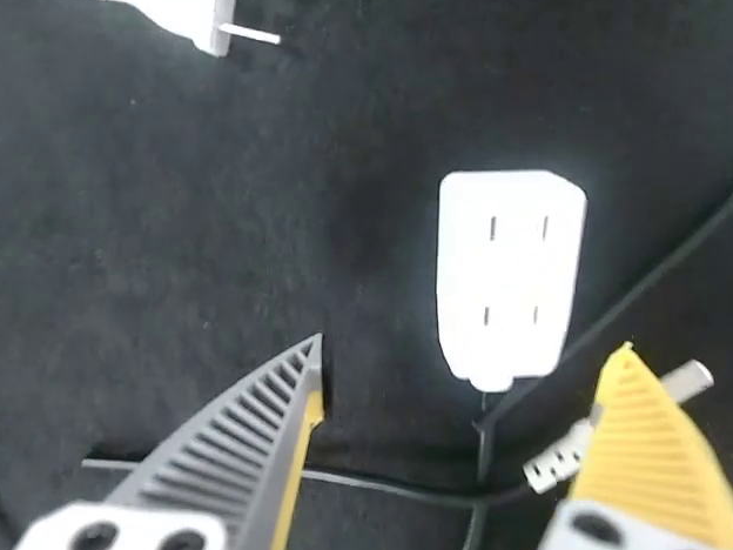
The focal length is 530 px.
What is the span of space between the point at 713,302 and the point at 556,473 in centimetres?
6.4

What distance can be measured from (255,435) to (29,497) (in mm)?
105

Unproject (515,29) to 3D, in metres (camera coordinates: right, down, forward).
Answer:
(0.036, -0.059, 0.129)

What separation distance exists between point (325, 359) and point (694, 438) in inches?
3.42

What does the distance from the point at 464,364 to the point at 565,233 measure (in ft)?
0.128

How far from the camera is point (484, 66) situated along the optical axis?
131mm

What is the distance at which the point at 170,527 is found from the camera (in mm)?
72

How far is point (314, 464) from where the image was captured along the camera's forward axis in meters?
0.156

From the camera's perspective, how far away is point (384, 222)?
13.9 centimetres

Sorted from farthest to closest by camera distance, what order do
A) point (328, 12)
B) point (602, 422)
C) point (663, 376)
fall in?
1. point (663, 376)
2. point (328, 12)
3. point (602, 422)

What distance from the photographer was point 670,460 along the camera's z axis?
3.57 inches

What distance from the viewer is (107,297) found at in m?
0.142

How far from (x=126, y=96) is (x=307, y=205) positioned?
51mm

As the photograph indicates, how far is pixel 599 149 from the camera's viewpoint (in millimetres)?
136

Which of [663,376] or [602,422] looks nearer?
[602,422]

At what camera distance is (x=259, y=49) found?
12.9 centimetres

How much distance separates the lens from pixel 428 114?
0.133m

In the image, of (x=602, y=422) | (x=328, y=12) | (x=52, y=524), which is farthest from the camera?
(x=328, y=12)

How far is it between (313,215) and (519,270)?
53 mm

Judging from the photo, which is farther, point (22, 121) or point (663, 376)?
point (663, 376)

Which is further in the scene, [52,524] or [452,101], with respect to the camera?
[452,101]

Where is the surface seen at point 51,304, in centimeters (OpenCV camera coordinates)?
(-8.4, 0.8, 14.2)

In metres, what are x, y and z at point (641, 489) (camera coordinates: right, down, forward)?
(0.043, 0.033, 0.085)
